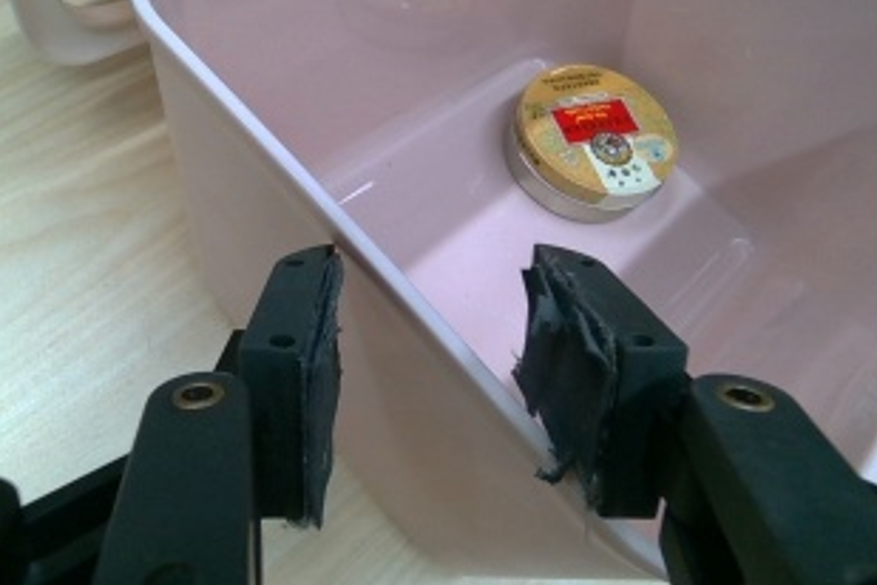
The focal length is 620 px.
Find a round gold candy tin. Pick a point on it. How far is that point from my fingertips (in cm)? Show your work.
Where the fingertips would meet: pixel (435, 308), depth: about 11.4 cm
Round gold candy tin: pixel (594, 146), depth: about 25.3 cm
Forward = object depth - fingertip depth = 25.3 - 11.4 = 13.9 cm
Right of the fingertips: about 7.7 cm
Down from the fingertips: about -5.7 cm
Distance = sqrt(forward^2 + right^2 + down^2) = sqrt(13.9^2 + 7.7^2 + (-5.7)^2) = 16.9 cm
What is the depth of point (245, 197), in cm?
13.4
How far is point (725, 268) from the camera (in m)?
0.263
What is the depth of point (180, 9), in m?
0.153
